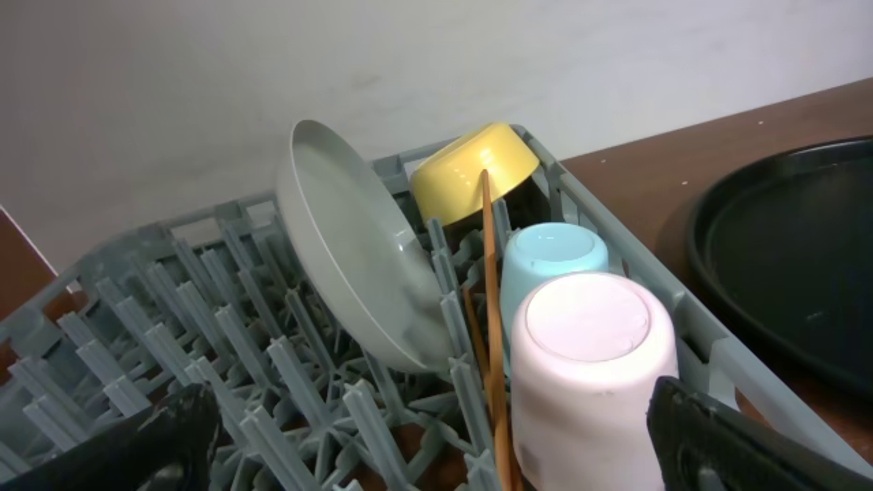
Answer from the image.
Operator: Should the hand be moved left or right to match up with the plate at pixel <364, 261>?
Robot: left
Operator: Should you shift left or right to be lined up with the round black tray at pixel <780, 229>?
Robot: right
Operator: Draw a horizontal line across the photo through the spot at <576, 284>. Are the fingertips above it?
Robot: no
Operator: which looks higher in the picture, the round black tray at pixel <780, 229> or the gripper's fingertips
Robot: the round black tray at pixel <780, 229>
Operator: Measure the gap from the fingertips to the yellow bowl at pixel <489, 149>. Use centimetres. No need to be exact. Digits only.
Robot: 28
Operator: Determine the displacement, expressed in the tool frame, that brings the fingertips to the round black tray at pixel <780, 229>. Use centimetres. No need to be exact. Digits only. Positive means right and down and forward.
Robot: 29, 8, 27
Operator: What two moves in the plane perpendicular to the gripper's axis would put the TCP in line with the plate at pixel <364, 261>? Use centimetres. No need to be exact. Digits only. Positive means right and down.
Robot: -5, 8
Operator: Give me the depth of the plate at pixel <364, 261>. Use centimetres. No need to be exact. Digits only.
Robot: 33
